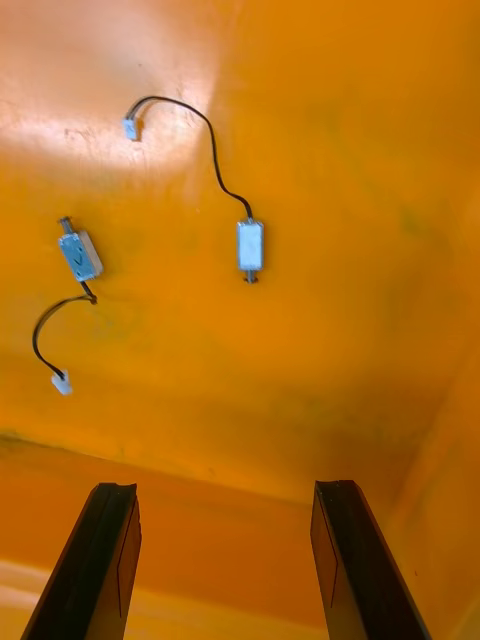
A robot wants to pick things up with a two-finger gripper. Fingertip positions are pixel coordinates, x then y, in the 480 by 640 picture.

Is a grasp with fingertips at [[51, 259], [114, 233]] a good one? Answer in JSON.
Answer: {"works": true}

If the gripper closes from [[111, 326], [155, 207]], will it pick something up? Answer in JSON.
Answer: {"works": false, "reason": "misses"}

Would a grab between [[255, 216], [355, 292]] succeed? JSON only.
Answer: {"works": false, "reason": "finger_hits_object"}

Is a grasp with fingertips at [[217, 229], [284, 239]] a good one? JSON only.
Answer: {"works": true}

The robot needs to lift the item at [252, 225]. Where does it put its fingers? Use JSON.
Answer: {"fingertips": [[212, 251], [286, 250]]}

